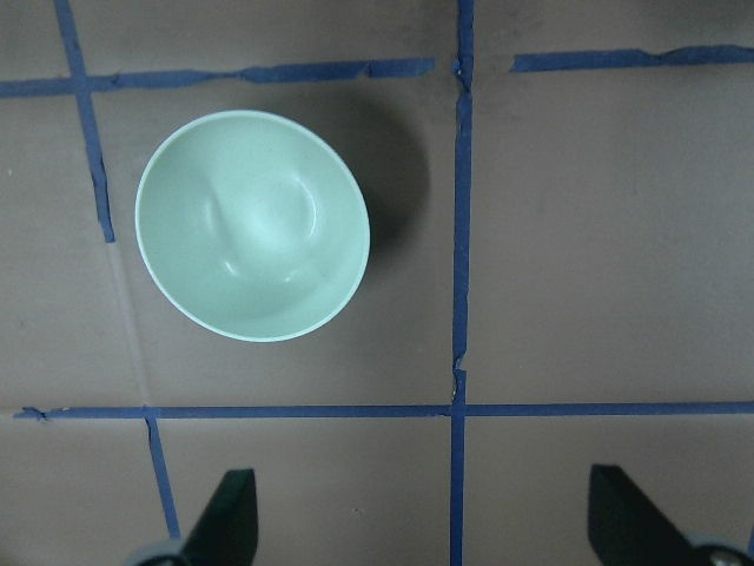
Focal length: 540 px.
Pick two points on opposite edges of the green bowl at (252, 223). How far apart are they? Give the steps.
True size ≈ 13.4 cm
Edge pixels: (136, 226), (368, 226)
Size in the image = 368 - 136 = 232 px
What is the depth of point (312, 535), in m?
0.457
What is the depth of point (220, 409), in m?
0.417
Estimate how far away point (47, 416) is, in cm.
42.9
